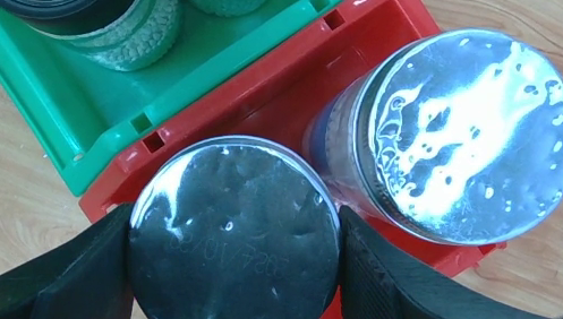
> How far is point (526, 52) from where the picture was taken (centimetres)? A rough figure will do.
13 cm.
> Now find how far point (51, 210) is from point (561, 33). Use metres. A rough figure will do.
0.31 m.
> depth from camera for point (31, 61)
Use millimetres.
230 mm.
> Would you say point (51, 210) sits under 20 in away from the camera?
Yep.
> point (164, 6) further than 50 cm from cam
Nope.
